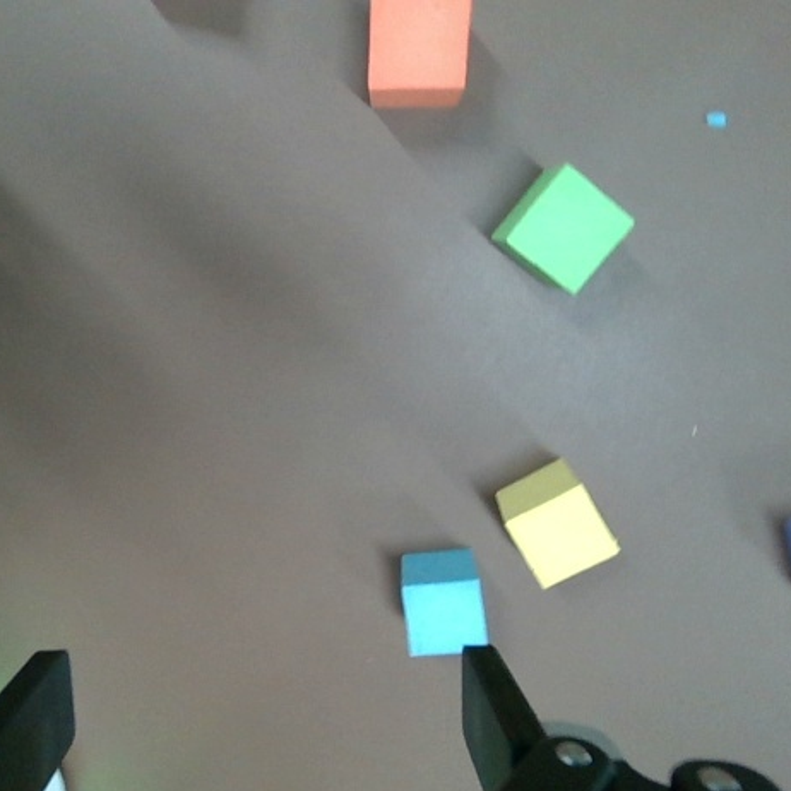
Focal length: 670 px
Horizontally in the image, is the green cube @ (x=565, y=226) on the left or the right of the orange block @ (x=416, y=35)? right
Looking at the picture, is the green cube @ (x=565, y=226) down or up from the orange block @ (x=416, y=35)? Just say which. down
